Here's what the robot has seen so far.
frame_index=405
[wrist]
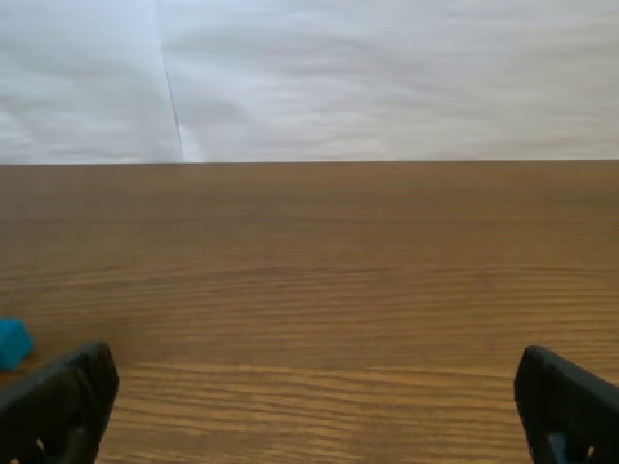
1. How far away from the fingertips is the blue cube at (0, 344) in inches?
12.4 inches.
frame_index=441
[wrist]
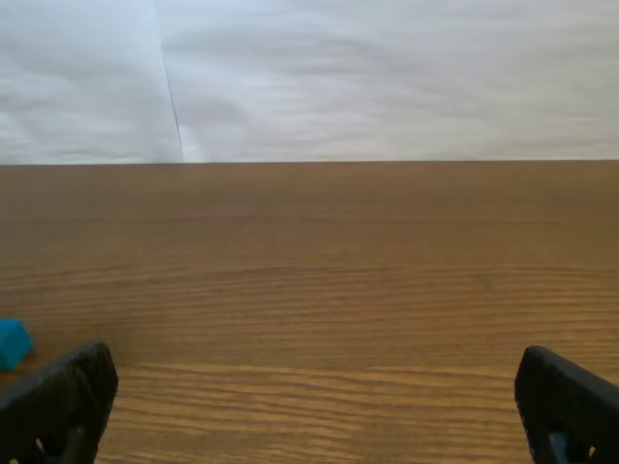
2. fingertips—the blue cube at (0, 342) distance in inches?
12.5 inches.
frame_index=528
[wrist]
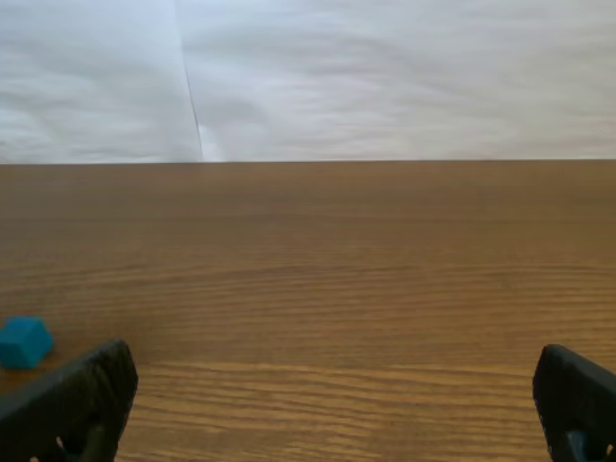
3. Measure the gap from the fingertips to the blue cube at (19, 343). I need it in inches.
12.4 inches.
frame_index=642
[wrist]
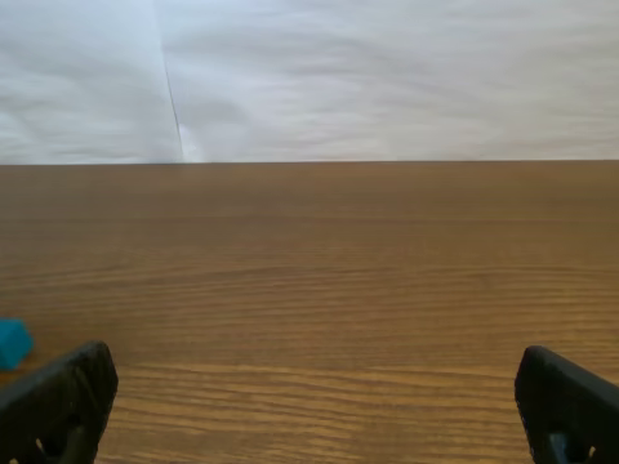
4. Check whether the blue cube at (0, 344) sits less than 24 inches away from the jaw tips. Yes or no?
Yes.
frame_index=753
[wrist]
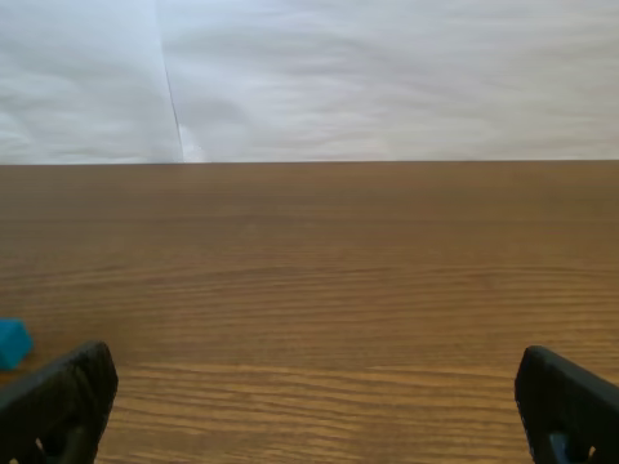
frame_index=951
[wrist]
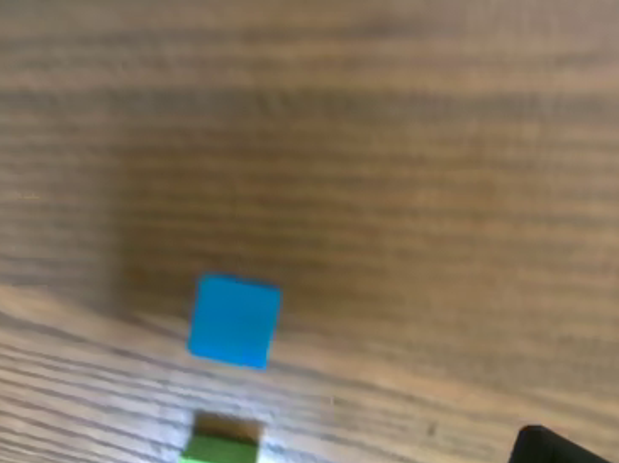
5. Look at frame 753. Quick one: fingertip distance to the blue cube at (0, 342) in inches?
12.5 inches.
